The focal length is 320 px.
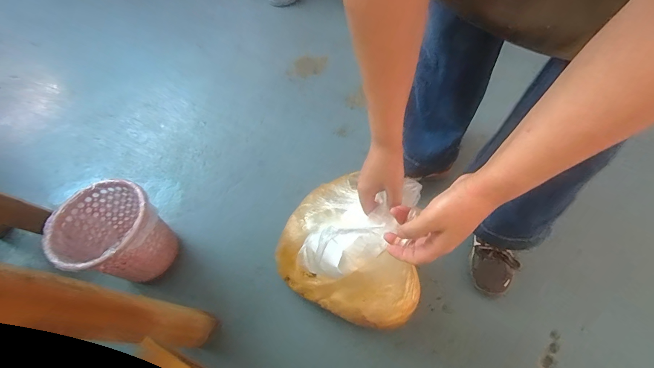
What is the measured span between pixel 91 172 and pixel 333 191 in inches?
34.02

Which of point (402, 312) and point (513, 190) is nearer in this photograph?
point (513, 190)

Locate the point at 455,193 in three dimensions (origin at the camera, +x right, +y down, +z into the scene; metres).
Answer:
(0.142, 0.010, 0.349)

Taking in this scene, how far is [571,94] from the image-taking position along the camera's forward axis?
0.276 metres

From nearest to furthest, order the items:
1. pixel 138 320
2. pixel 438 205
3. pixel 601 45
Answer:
pixel 601 45
pixel 438 205
pixel 138 320

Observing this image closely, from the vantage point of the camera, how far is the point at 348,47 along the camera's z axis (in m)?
1.203

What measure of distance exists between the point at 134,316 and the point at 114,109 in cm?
93.9

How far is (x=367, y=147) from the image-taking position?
1.041m

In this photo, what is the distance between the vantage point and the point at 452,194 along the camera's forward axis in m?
0.351

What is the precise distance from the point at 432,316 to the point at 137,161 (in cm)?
100.4

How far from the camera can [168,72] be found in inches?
56.33

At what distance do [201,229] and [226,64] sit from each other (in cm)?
88.5

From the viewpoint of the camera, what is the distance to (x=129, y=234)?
26.18 inches

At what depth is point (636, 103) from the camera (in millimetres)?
246

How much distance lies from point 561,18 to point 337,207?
0.430 metres

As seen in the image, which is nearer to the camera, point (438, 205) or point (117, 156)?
point (438, 205)

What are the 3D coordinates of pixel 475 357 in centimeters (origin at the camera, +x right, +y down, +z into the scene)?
(32.1, 37.4, 68.6)

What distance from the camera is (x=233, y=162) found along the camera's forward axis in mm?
1002

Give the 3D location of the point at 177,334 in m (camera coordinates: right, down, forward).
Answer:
(-0.305, 0.305, 0.645)

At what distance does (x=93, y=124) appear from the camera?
3.671 feet

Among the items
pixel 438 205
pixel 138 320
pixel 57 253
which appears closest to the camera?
pixel 438 205

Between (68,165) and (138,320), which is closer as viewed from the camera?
(138,320)

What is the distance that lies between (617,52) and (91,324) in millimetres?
727
